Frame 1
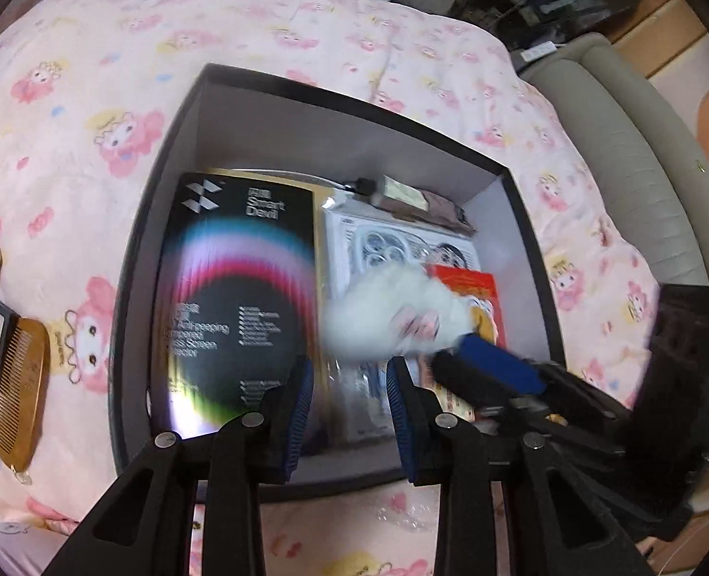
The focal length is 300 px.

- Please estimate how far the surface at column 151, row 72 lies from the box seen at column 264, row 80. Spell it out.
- twenty-two centimetres
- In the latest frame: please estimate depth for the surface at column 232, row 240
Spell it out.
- seventeen centimetres
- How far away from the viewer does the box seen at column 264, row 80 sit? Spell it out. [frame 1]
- sixteen centimetres
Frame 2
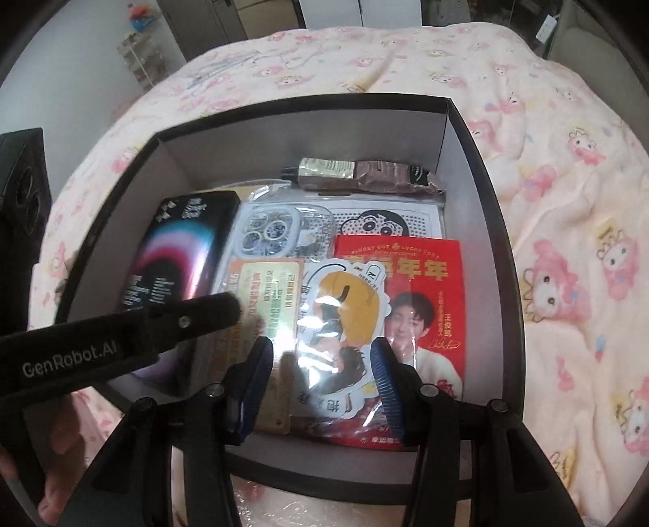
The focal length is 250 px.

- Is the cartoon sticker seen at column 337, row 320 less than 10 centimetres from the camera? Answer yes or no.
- no
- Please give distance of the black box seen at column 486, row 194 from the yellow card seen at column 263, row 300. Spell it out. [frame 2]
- fourteen centimetres
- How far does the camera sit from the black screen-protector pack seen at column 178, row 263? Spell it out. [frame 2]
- nineteen centimetres
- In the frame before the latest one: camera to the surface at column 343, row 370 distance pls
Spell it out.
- eighteen centimetres
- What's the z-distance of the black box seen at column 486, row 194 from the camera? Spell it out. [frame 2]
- ten centimetres
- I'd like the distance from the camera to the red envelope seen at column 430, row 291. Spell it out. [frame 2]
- fourteen centimetres
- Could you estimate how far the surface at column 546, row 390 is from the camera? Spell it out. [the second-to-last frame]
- fourteen centimetres
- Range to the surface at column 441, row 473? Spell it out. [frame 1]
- six centimetres
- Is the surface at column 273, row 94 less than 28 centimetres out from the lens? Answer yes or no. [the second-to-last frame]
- yes
